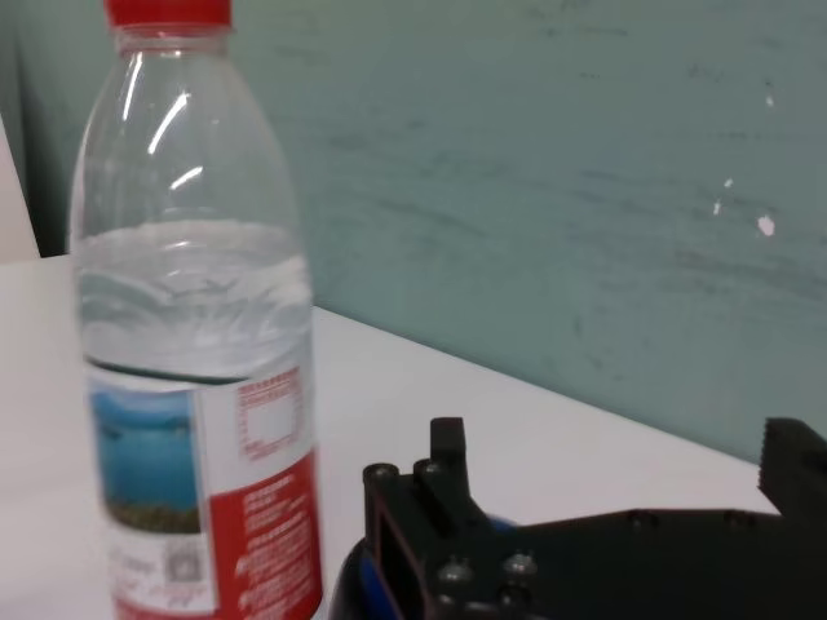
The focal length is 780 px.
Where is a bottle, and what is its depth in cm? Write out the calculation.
Location: (195, 336)
Edge pixels: (76, 314), (312, 306)
Size in the image = √((312 - 76)² + (314 - 306)²) = 236 px
True size ≈ 6.2 cm
Distance from the camera = focal length · true size / size in the image = 780 · 6.2 / 236 = 20.5 cm
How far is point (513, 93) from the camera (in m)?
0.479
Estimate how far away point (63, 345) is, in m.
0.594
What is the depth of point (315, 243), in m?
0.671
